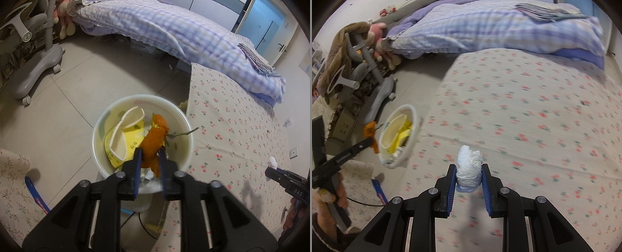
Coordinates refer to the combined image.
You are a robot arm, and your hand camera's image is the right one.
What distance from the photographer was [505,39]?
0.304 m

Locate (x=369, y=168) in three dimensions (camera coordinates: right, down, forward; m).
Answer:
(-0.563, 0.229, 0.507)

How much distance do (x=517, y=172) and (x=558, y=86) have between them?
0.209 meters

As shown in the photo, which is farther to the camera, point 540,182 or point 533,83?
point 533,83

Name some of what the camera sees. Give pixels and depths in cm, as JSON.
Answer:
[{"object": "cherry-print bed", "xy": [527, 115], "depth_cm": 20.0}, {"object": "peel", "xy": [370, 129], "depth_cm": 21.2}, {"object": "crumpled white tissue", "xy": [468, 169], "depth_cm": 10.6}, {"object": "bin", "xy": [413, 124], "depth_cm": 26.5}]

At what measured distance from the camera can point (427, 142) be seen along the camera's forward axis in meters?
0.244

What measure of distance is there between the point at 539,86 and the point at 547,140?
12.2 cm

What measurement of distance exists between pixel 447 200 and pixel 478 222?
0.423ft

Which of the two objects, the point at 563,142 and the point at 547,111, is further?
the point at 547,111

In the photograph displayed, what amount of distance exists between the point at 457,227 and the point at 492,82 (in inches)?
11.50

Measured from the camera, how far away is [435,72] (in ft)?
3.061

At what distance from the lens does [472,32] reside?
1.280ft

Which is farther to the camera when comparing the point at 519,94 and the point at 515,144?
the point at 519,94

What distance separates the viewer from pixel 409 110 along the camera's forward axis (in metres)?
0.341

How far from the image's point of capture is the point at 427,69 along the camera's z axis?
1.009m

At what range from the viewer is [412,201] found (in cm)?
6.5

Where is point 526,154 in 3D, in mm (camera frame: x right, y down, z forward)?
(92, 43, 171)

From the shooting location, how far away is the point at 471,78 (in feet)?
0.943
